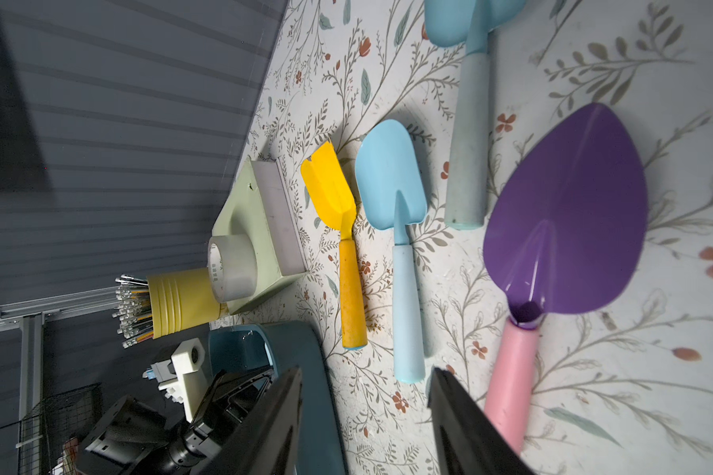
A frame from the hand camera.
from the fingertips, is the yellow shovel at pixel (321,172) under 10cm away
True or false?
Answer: false
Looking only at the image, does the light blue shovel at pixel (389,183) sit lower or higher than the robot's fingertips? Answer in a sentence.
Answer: In the image, the light blue shovel at pixel (389,183) appears higher than the robot's fingertips.
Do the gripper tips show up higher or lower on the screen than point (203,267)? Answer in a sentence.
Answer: The gripper tips are lower in the photo.
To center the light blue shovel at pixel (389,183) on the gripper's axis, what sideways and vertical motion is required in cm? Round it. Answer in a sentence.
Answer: I'd say 2cm right and 2cm up.
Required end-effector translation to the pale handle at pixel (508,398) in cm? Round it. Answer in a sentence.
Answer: 8cm right, 7cm down and 4cm forward to get there.
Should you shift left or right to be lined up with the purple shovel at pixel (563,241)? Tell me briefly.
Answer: Right for the purple shovel at pixel (563,241).
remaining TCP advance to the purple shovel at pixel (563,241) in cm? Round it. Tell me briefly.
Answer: 6cm in the pointing direction.
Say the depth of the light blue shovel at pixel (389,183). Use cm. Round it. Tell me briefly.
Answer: 24cm or so.
